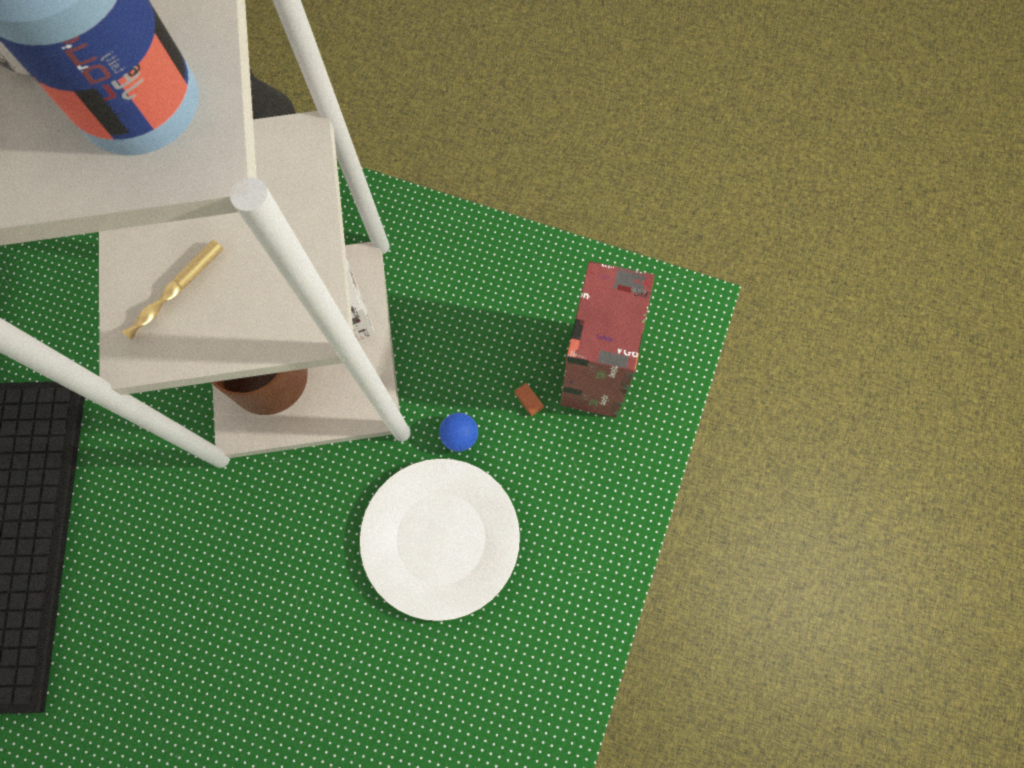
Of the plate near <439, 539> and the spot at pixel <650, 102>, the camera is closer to the plate near <439, 539>.
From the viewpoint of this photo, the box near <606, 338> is 0.80 m away.
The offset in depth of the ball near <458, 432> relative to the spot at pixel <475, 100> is -1.11 m.
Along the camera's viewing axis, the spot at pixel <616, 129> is 2.00 m out.
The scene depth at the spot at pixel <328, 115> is 0.75 m.
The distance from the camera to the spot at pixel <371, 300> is 0.99 m.
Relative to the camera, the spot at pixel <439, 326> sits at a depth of 1.00 m.
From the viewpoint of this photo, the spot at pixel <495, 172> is 1.97 m away.
